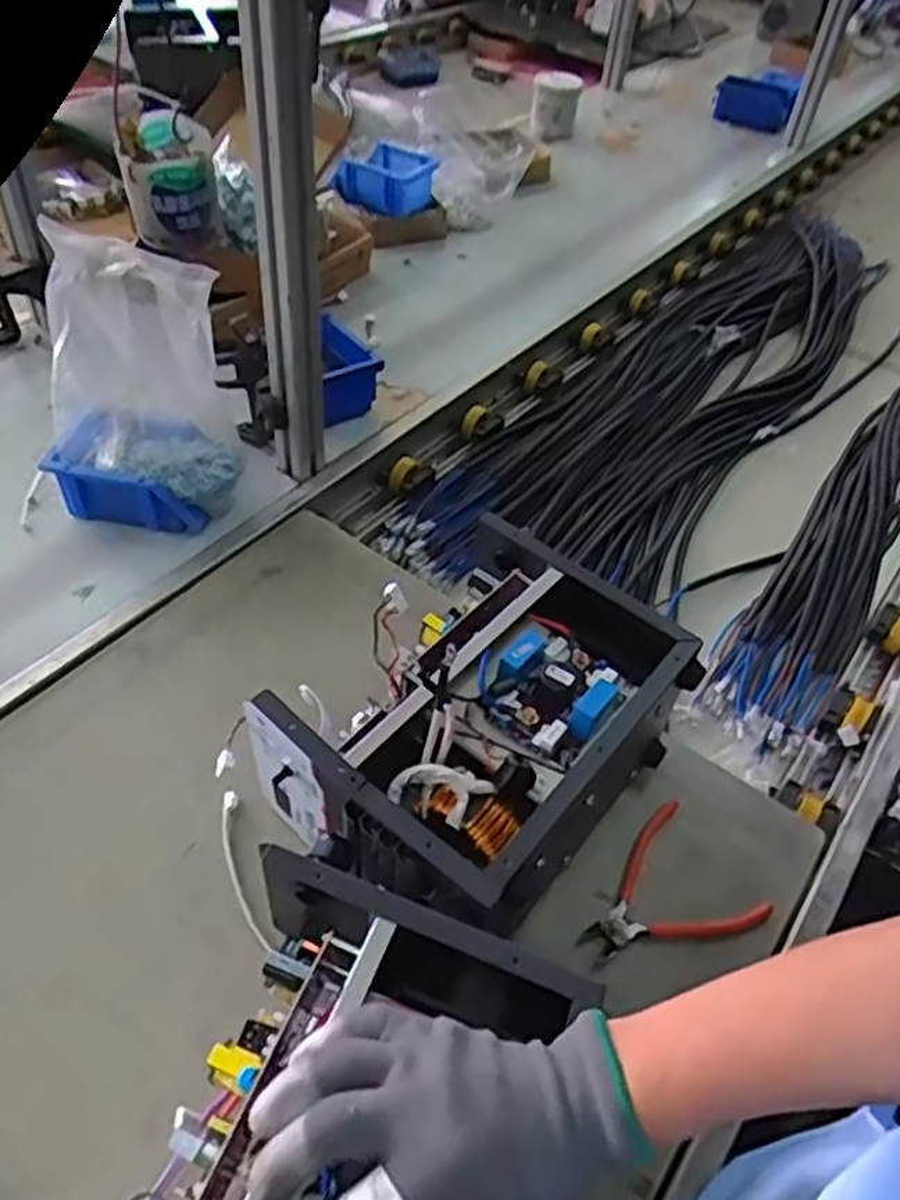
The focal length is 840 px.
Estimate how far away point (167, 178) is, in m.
0.57
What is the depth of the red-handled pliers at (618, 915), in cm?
64.4
